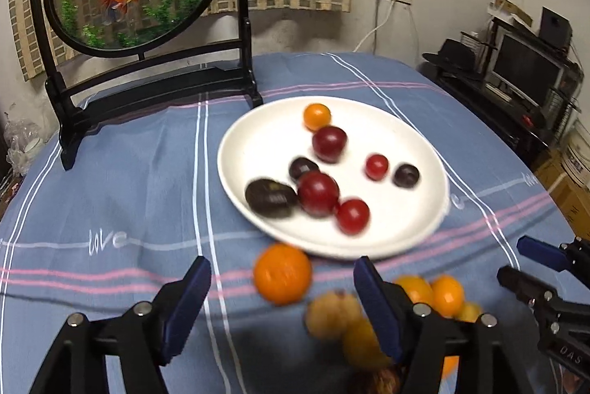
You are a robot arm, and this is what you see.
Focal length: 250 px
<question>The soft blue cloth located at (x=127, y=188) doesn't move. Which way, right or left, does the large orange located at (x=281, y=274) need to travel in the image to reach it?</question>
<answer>Left</answer>
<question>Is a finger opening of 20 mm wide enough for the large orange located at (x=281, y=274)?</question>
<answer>Nope</answer>
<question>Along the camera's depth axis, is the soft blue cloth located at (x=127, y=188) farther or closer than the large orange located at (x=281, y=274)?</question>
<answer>Farther</answer>
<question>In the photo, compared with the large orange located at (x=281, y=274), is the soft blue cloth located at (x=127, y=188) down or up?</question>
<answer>Up</answer>
